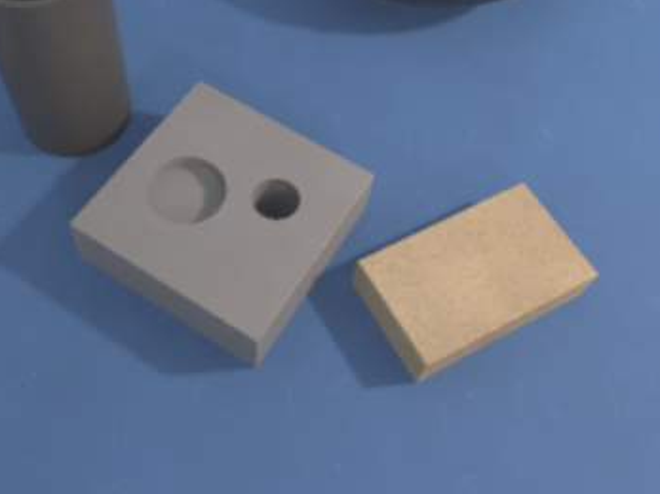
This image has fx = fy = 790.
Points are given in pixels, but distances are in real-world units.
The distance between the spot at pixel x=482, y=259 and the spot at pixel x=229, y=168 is 13.3 cm.
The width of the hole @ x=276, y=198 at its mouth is 2.4 cm.
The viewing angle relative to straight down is 28°.
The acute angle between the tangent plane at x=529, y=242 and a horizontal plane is 0°.
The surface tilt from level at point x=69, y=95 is 89°.
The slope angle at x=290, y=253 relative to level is 0°.
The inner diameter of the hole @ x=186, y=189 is 4.0 cm.
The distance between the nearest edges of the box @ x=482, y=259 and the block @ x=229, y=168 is 1.6 cm.
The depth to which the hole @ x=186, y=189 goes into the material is 0.9 cm.
